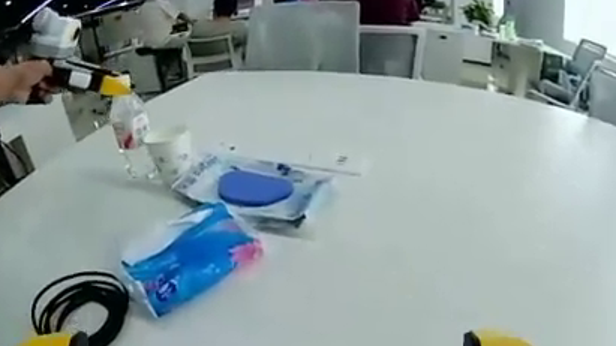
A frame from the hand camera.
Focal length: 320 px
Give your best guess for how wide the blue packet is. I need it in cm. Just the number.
8.0
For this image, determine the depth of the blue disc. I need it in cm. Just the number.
43.9
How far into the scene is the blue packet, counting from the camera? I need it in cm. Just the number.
31.5
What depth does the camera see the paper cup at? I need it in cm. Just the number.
45.6
